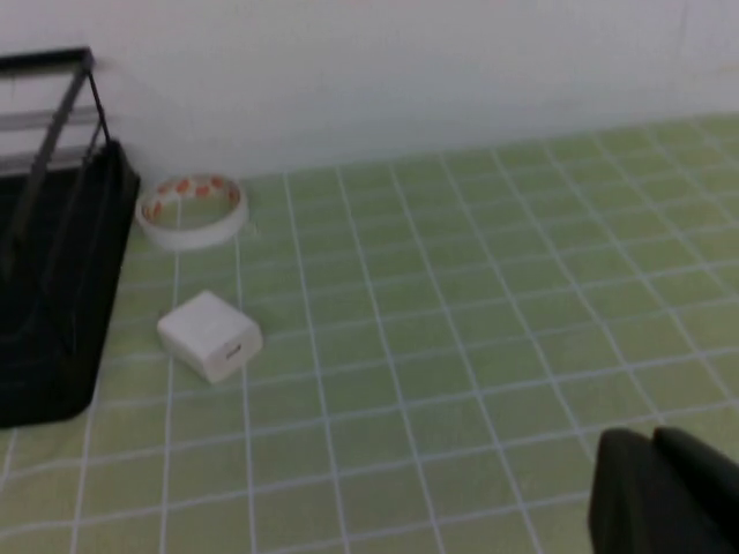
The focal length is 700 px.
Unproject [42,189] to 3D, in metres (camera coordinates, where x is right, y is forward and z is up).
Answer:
(-0.284, 0.618, 0.090)

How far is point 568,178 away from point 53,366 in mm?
442

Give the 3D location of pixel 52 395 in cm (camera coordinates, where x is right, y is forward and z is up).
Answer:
(-19.3, 43.3, -6.3)

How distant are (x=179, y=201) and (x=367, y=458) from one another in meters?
0.322

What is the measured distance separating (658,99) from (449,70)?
21.7 centimetres

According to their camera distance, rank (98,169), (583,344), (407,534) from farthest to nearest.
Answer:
(98,169) > (583,344) > (407,534)

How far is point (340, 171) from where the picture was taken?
65.1 centimetres

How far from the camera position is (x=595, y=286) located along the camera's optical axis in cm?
51.5

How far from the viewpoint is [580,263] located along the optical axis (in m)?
0.535

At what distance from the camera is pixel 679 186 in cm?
60.6

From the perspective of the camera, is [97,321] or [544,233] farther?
[544,233]

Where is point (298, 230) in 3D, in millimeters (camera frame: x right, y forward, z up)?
(-58, 585, 52)

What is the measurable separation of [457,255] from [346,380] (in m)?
0.152

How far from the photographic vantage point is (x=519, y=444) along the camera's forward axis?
414 millimetres

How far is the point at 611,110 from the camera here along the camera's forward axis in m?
0.692

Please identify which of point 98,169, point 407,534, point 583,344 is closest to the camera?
point 407,534

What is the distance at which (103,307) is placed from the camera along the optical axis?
50.7cm

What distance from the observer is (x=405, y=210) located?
0.599m

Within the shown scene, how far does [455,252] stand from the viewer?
1.814 ft

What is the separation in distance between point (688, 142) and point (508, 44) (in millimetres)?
193

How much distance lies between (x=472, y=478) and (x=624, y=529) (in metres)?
0.308

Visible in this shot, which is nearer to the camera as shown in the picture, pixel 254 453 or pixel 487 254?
pixel 254 453

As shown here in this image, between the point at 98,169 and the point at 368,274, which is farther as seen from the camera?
the point at 98,169
